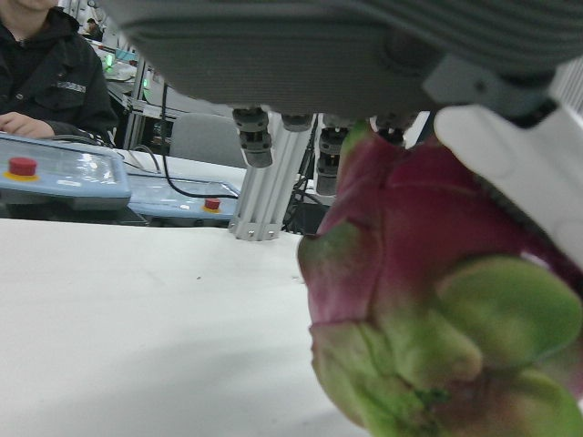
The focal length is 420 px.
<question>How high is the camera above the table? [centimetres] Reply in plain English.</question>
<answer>The camera is 20.8 cm above the table.</answer>
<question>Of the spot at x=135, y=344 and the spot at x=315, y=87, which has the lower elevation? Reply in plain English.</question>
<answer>The one that's lower is the spot at x=135, y=344.</answer>
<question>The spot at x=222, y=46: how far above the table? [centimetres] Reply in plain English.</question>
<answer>The spot at x=222, y=46 is 21.1 cm above the table.</answer>
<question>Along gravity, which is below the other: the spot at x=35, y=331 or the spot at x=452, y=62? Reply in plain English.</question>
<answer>The one that's lower is the spot at x=35, y=331.</answer>
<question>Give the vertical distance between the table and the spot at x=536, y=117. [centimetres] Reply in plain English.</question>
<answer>Measured up from the table, the spot at x=536, y=117 is at 21.6 cm.</answer>
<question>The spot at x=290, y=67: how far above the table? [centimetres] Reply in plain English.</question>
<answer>Relative to the table, the height of the spot at x=290, y=67 is 21.1 cm.</answer>
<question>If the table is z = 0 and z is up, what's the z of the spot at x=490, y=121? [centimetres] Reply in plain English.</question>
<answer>Measured up from the table, the spot at x=490, y=121 is at 21.3 cm.</answer>
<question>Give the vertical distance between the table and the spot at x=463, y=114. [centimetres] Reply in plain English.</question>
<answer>Measured up from the table, the spot at x=463, y=114 is at 21.3 cm.</answer>
